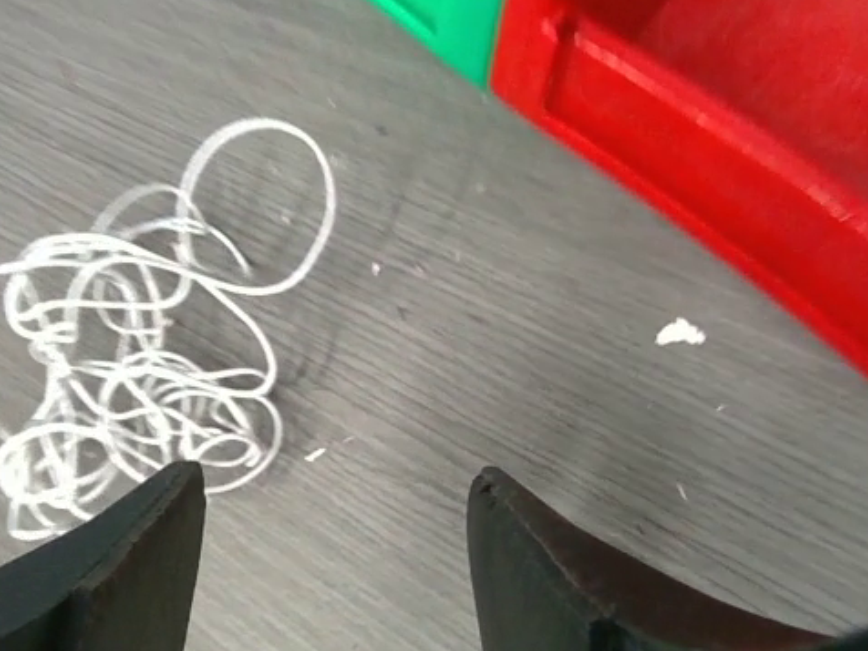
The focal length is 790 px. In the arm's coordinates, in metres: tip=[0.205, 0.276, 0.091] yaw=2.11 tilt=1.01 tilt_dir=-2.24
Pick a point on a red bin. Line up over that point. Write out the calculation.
Red bin: at (852, 95)
Spot straight below the gripper: (466, 462)
Offset right in the picture ~ 0.090 m
Offset up in the picture ~ 0.081 m
Picture right, in the arm's axes = (cos(yaw), sin(yaw)) = (cos(2.11), sin(2.11)) = (-0.513, 0.858)
Picture up, in the arm's axes = (-sin(yaw), cos(yaw)) = (-0.858, -0.513)
Move = offset right * picture right + offset up * picture up = 0.090 * (-0.513, 0.858) + 0.081 * (-0.858, -0.513) = (-0.116, 0.036) m
New position = tip + move = (0.205, 0.276) + (-0.116, 0.036) = (0.089, 0.312) m
Length of the move = sqrt((-0.116)**2 + 0.036**2) = 0.121 m
Lined up before moving (within 0.02 m)? 0.121 >= 0.02, so no
